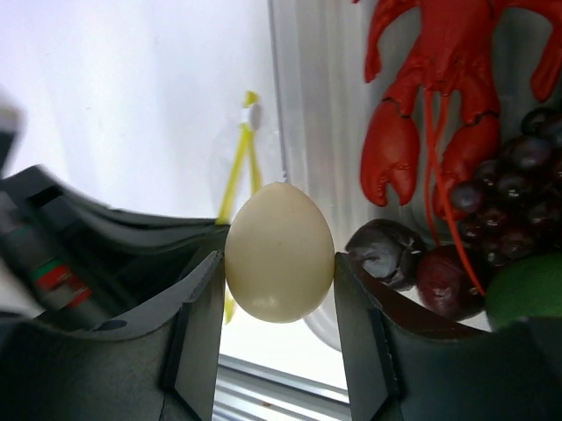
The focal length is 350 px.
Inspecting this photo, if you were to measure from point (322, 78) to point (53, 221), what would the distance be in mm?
240

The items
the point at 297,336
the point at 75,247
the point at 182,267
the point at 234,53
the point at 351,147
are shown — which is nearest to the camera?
the point at 75,247

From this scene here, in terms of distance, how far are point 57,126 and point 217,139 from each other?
310 millimetres

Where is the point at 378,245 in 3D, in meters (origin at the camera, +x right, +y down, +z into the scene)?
(0.069, 0.023, 0.253)

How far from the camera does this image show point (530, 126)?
20.6cm

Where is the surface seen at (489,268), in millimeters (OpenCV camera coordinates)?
(134, 36, 222)

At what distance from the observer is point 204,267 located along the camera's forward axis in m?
0.122

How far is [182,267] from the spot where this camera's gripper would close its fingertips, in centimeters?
6.7

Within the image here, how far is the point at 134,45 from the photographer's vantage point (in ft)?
1.289

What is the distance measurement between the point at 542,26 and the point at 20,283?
29.4 cm

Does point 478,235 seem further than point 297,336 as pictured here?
No

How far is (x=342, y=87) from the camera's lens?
0.942ft

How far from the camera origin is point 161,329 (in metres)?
0.069

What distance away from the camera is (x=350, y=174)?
0.304 meters

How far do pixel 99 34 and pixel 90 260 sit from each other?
0.407 m

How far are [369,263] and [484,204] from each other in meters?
0.087

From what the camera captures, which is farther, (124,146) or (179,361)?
(124,146)

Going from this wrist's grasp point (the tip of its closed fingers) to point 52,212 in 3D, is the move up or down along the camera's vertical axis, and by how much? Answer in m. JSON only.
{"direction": "up", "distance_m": 0.020}

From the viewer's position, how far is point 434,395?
5.5 centimetres

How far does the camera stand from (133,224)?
16.7 centimetres

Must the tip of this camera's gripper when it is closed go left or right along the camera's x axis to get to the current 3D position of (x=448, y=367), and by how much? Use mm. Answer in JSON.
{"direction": "right", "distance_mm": 25}

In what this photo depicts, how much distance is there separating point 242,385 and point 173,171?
0.952 feet

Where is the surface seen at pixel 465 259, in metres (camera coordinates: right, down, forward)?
(0.115, 0.029, 0.217)

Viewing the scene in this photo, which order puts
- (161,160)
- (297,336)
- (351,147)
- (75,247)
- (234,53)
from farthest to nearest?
(161,160) > (297,336) > (234,53) > (351,147) > (75,247)

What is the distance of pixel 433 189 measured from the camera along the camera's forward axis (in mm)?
259

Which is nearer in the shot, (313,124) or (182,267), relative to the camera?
(182,267)

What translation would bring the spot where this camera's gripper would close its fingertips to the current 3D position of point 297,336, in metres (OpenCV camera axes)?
(0.016, 0.117, 0.233)
